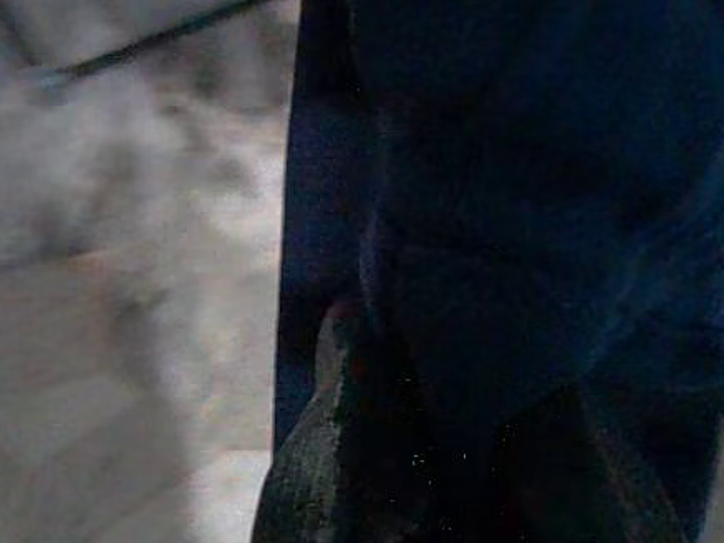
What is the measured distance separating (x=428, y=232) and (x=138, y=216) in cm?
98.7

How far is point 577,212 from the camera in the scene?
0.060 meters

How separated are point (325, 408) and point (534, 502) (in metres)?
0.020

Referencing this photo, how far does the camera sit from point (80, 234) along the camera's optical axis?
0.984 meters

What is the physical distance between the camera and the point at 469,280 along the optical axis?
6.1 centimetres

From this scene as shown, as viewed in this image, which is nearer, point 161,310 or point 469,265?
point 469,265

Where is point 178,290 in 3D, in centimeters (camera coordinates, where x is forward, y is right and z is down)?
(90.9, -24.5, 2.6)

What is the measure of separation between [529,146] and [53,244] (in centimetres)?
103.0

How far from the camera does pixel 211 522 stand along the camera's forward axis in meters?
0.750

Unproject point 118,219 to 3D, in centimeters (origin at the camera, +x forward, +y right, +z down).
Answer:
(99.1, -35.3, -7.5)

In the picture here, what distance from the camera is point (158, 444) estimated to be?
80.6cm

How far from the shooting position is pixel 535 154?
0.191 feet

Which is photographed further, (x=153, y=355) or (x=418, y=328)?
(x=153, y=355)

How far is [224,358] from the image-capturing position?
2.779 ft

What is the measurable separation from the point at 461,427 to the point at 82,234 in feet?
3.323

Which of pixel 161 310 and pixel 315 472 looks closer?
pixel 315 472

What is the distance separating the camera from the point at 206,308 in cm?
88.7

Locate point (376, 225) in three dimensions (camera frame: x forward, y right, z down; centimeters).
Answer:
(6.5, 0.1, -0.4)

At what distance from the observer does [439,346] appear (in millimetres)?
61

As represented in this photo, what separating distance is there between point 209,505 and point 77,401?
228mm

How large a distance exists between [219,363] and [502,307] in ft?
2.674
